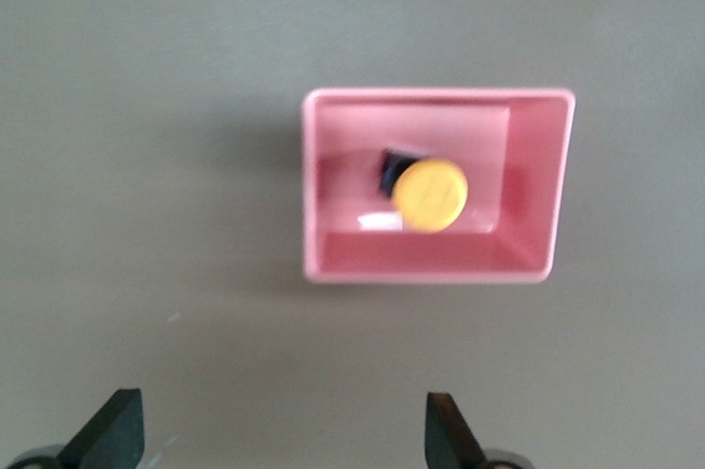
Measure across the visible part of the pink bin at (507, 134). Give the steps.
Real size ≈ 14.5 cm
Edge pixels: (303, 185), (561, 185)
Size in pixels = 561 − 303 = 258 px
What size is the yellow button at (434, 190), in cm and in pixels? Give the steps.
Real size ≈ 4.0 cm
Edge pixels: (404, 220), (458, 167)
Size in pixels = √((458 − 404)² + (220 − 167)²) = 76 px
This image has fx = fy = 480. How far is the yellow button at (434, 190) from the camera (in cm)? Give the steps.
Distance from the camera = focal length × real size ÷ size in pixels = 480 × 4.0 ÷ 76 = 25.3 cm
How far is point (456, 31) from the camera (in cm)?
31.1
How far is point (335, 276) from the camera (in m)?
0.29
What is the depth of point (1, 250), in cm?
35.3
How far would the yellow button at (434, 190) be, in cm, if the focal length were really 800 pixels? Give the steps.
Distance from the camera = focal length × real size ÷ size in pixels = 800 × 4.0 ÷ 76 = 42.1 cm
